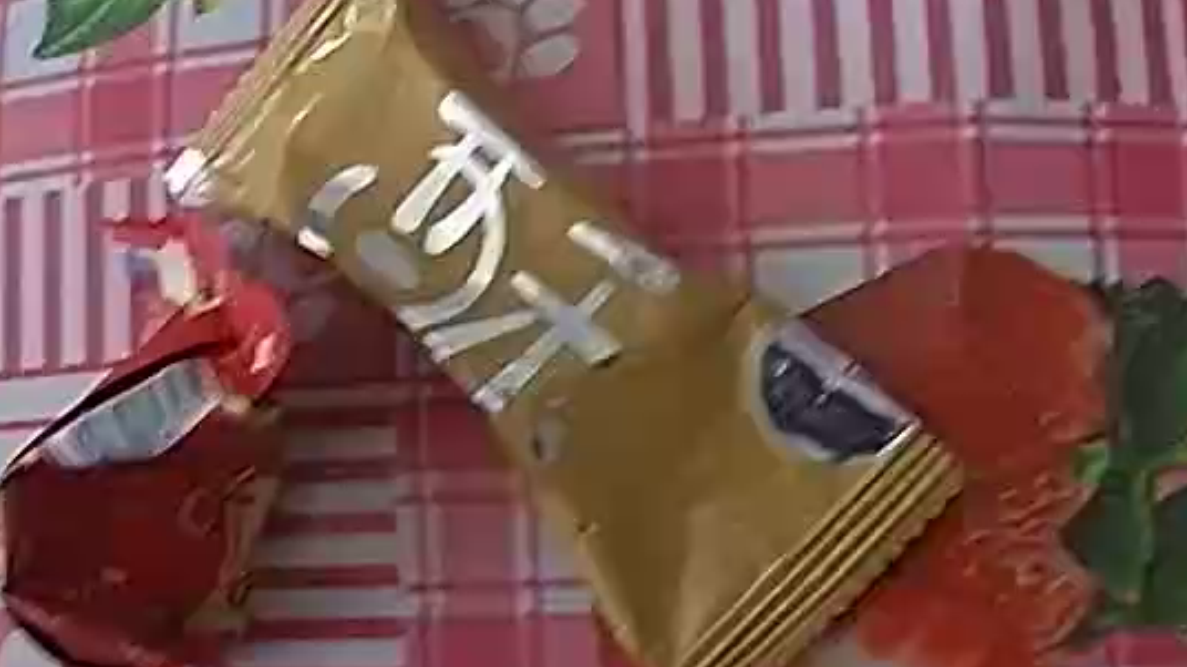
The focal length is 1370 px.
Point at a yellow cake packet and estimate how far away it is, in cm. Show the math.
Position in the image: (734, 479)
Endpoints: (265, 51), (845, 608)
Apparent size = √((845 − 265)² + (608 − 51)²) = 804 px
Actual size ≈ 9.4 cm
Depth = focal length × actual size / apparent size = 1370 × 9.4 / 804 = 16.0 cm
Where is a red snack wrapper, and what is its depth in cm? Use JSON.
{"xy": [118, 539], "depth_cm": 14.9}
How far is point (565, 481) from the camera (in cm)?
15.3
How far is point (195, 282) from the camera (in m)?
0.152
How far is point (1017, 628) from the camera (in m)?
0.156
